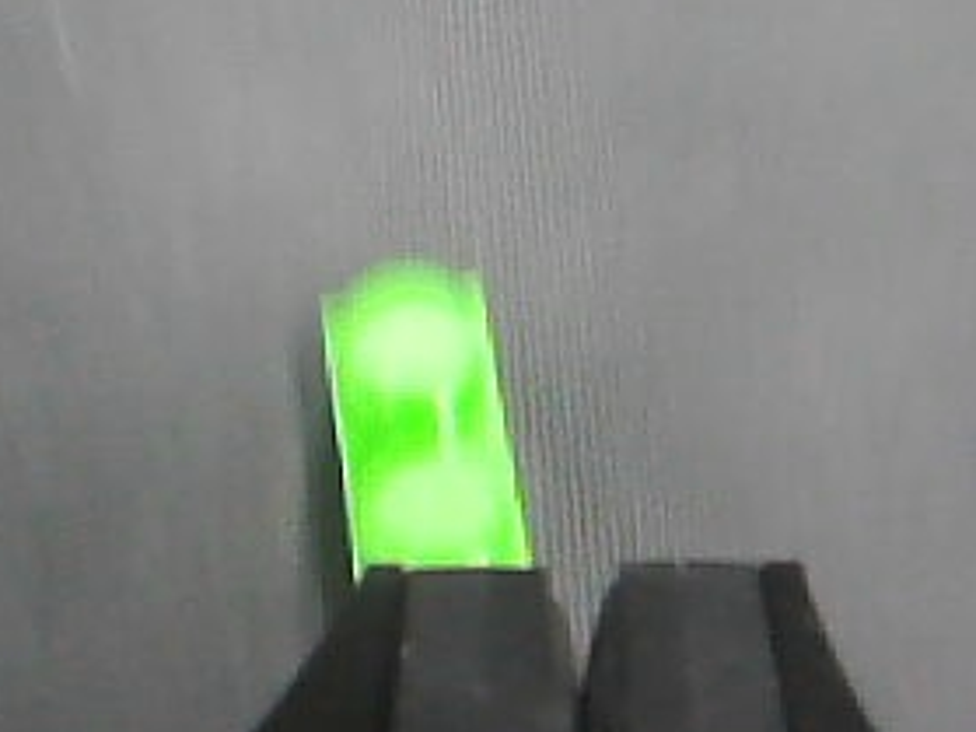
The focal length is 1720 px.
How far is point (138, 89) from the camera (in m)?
0.378
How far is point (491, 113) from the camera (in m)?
0.378
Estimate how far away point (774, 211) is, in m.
0.370
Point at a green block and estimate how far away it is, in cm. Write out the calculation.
Location: (432, 492)
Edges: (338, 431), (501, 408)
Apparent size = sqrt((501 - 338)**2 + (431 - 408)**2) = 165 px
Physical size ~ 2.9 cm
Depth = focal length * physical size / apparent size = 1720 * 2.9 / 165 = 30.2 cm
